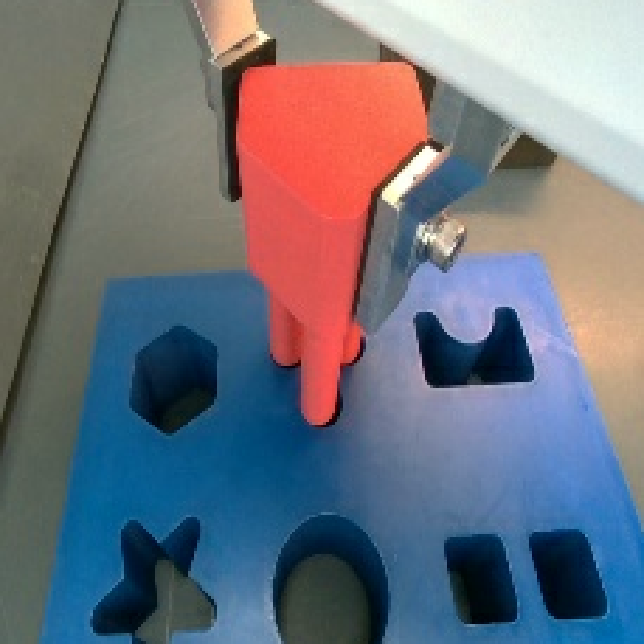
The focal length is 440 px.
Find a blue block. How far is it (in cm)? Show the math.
Position in the image: (471, 468)
Edges: (74, 468), (617, 468)
Apparent size = 617 - 74 = 543 px
Physical size: about 22.6 cm
Depth = focal length * physical size / apparent size = 440 * 22.6 / 543 = 18.3 cm
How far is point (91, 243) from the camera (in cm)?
31.1
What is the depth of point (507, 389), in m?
0.195
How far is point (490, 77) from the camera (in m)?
0.067
